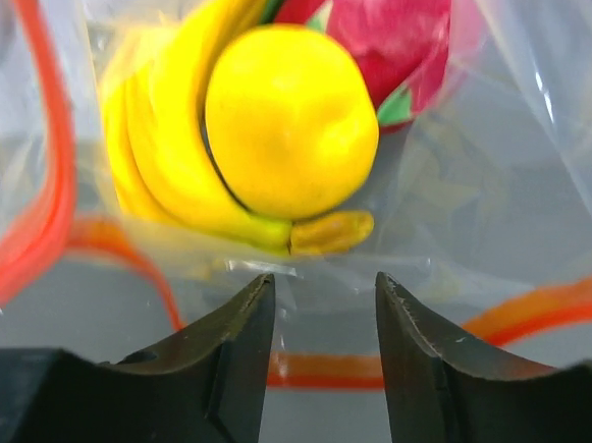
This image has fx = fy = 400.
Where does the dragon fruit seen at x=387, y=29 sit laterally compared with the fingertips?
2.7 cm right.
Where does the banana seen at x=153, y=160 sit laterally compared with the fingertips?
7.3 cm left.
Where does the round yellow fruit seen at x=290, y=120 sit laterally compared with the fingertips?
1.3 cm left.
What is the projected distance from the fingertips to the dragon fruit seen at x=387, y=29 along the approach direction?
9.6 cm.
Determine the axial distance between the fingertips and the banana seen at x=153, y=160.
5.0 cm.
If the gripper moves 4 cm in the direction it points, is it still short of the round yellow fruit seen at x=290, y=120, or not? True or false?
True.
